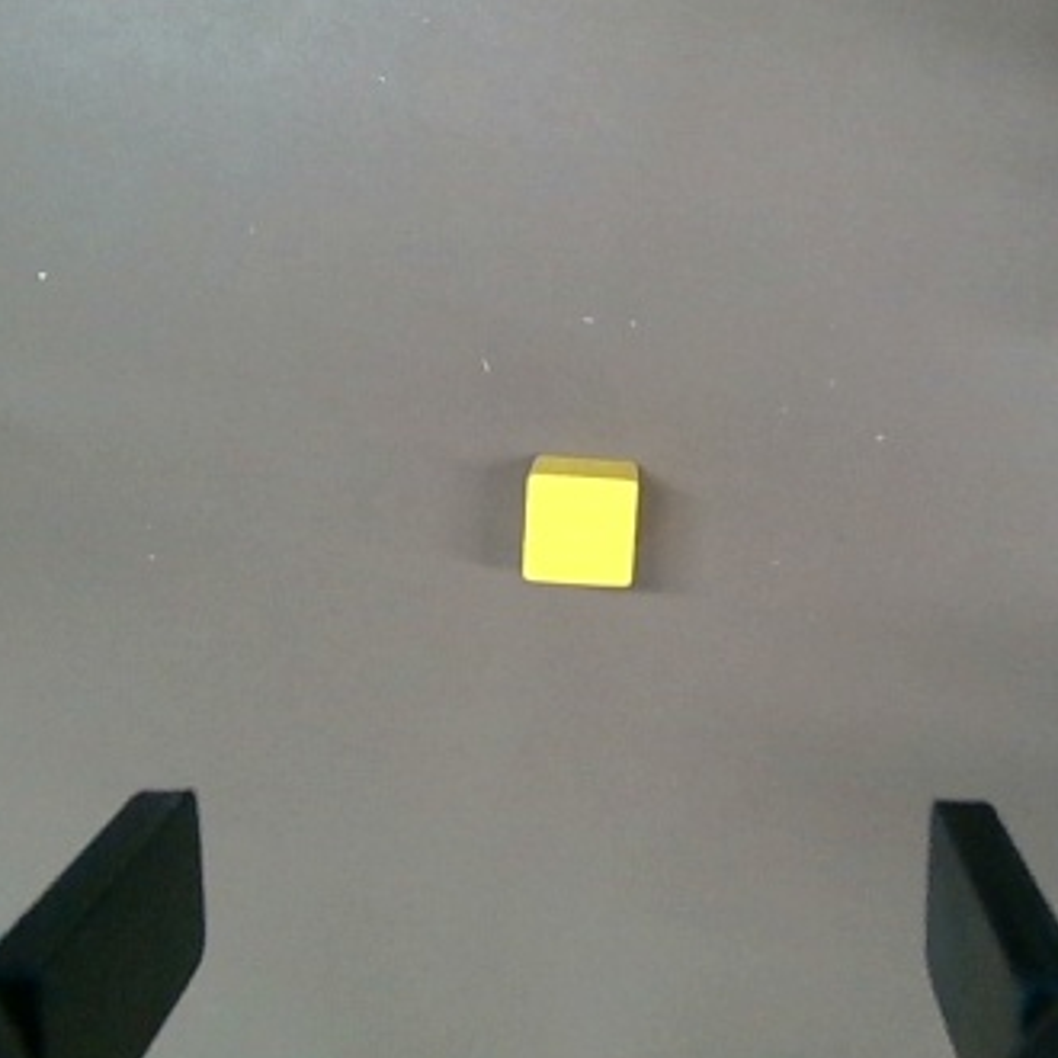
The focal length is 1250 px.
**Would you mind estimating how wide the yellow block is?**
around 5.2 centimetres

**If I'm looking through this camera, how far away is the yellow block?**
around 56.1 centimetres

